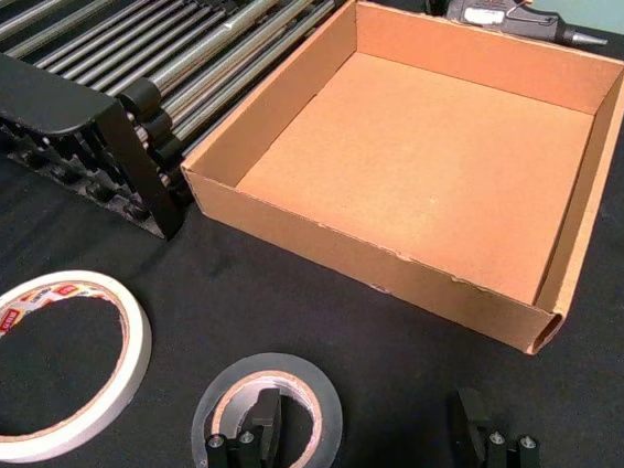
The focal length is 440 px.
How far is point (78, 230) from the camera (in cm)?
25.7
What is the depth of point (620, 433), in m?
0.18
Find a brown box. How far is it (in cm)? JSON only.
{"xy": [362, 248], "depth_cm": 20.4}
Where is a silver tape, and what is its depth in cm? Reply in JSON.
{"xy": [319, 402], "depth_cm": 18.5}
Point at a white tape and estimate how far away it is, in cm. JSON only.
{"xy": [129, 332], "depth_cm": 20.6}
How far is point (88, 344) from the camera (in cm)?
21.5
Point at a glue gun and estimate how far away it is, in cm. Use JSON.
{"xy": [517, 17], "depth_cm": 32.8}
